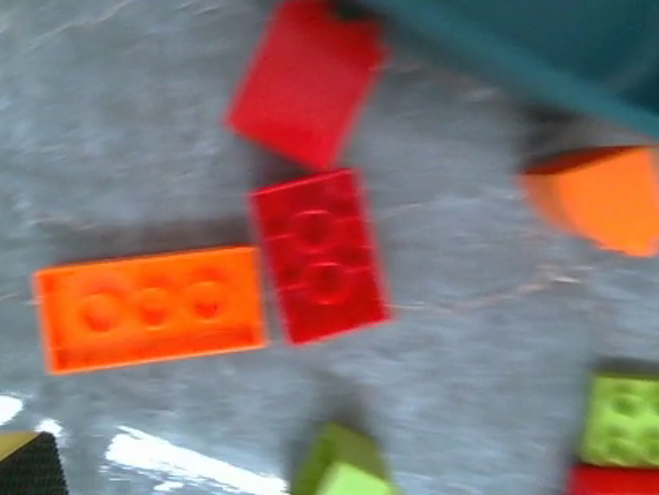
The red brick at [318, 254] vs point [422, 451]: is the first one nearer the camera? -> yes
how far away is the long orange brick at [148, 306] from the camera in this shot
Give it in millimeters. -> ~196 millimeters
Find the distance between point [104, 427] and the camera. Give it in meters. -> ~0.212 meters
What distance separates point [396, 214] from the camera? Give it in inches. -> ~8.4 inches
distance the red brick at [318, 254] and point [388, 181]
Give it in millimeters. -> ~39 millimeters
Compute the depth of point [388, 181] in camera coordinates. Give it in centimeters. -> ~21.1 centimeters
